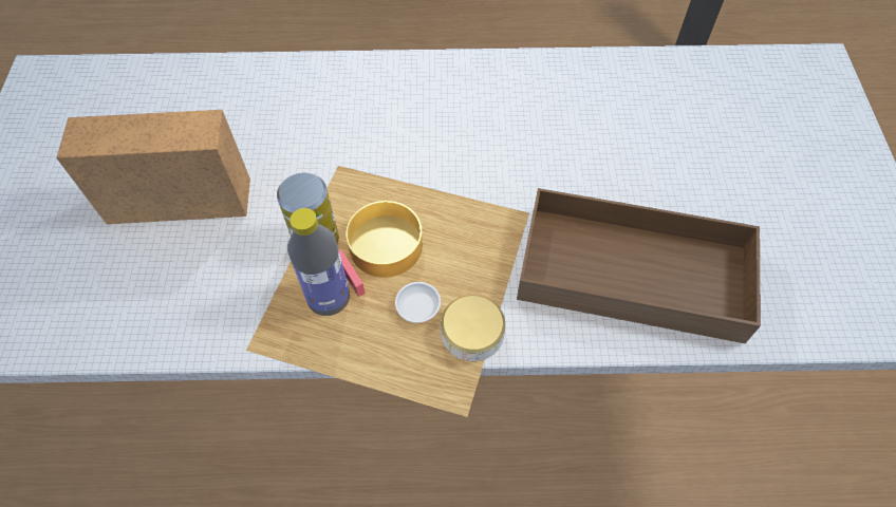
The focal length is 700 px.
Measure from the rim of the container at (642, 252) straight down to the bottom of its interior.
5.0 centimeters.
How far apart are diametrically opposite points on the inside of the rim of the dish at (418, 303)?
5.6 centimeters.
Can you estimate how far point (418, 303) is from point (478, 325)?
9.8 centimeters.
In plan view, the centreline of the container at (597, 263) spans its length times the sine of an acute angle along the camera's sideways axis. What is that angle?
77 degrees.
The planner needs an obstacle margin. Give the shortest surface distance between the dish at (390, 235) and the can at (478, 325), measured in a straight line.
9.0 centimeters.
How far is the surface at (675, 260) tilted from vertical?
90 degrees.
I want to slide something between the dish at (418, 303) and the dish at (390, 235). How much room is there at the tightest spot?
2.7 centimeters.
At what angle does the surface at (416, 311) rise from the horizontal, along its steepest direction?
0 degrees.
